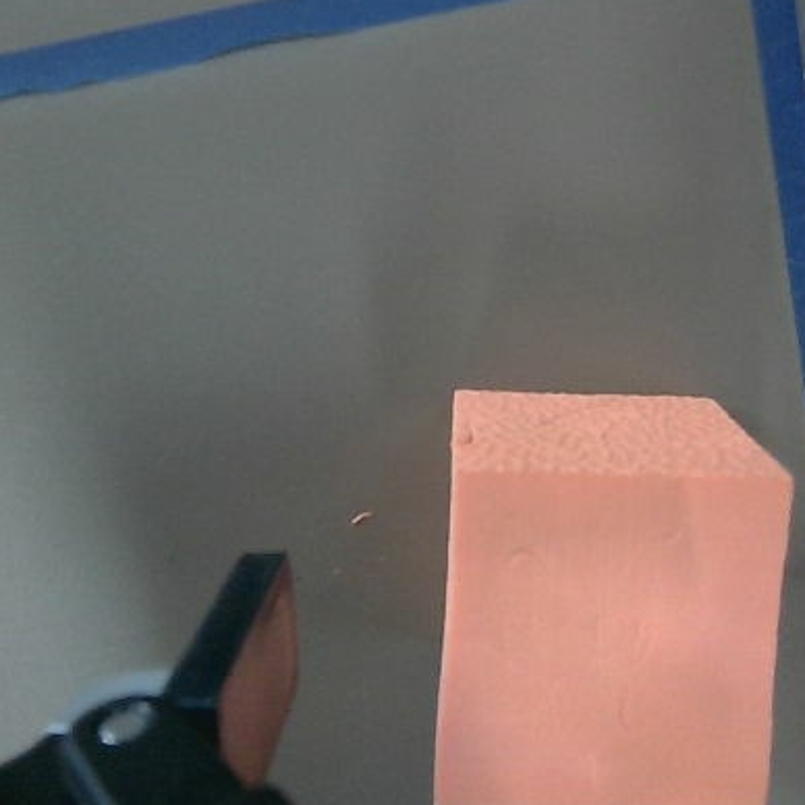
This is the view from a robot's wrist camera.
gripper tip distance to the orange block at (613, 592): 0.009 m
